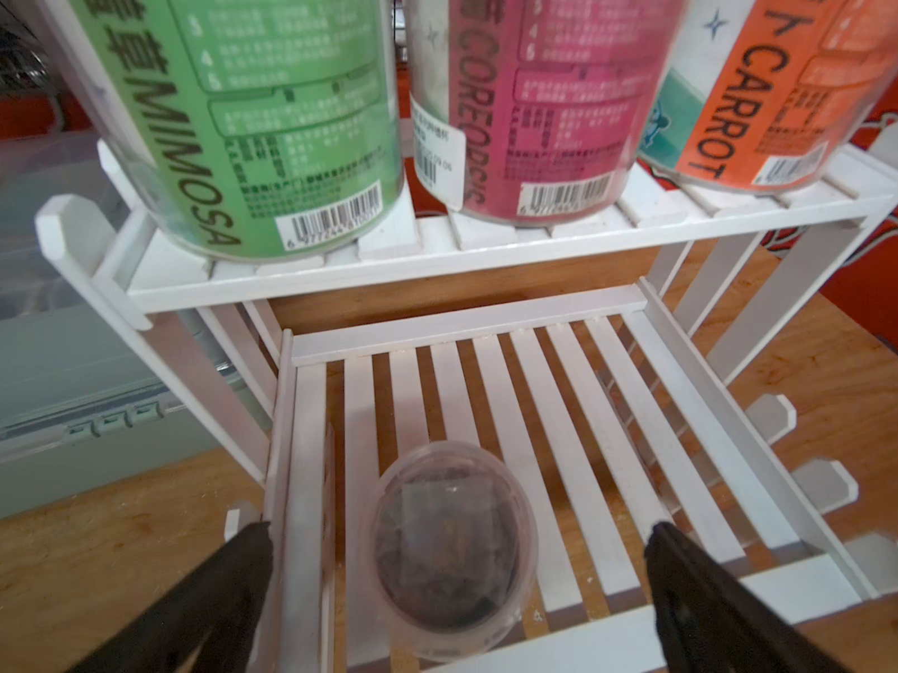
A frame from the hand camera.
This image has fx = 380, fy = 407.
What is the projected distance from the fingertips to the container near [535, 80] along the approach direction? Tell me briefly. I'd say 4.9 centimeters.
In the wrist camera's image, what's the vertical gap between the container near [535, 80] and the gripper's pointing direction? Tell me briefly. Just 9.7 centimeters up.
Does the container near [535, 80] lie left or right of the jaws? Tell me briefly. Right for the container near [535, 80].
